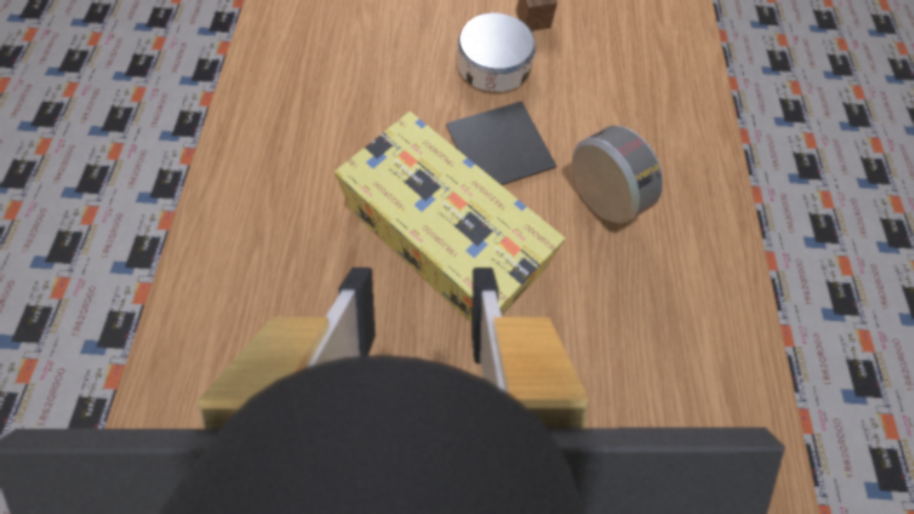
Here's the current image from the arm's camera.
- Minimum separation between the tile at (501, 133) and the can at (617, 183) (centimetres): 2.1
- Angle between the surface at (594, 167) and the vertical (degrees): 0
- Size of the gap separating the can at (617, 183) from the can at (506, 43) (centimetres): 11.3
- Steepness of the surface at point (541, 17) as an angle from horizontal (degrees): 90
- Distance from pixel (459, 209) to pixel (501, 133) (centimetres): 15.0
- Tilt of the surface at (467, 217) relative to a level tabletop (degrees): 0
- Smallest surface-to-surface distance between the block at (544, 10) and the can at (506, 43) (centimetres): 2.0
